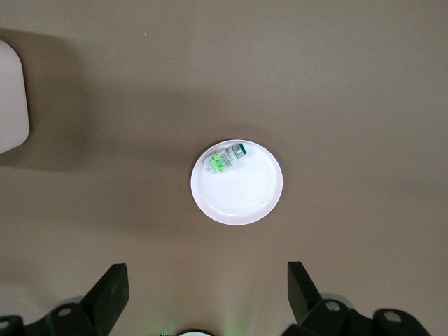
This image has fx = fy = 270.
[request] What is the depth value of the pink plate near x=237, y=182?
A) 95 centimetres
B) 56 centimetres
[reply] B) 56 centimetres
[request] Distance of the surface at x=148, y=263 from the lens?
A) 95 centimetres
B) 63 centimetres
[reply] B) 63 centimetres
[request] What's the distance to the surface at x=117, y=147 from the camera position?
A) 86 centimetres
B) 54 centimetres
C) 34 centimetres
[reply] B) 54 centimetres
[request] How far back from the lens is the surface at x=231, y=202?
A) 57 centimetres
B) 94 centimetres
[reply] A) 57 centimetres
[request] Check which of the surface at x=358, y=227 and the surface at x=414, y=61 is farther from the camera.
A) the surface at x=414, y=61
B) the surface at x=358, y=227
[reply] B) the surface at x=358, y=227
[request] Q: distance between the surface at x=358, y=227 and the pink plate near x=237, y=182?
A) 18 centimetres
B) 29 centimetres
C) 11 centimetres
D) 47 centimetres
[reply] B) 29 centimetres
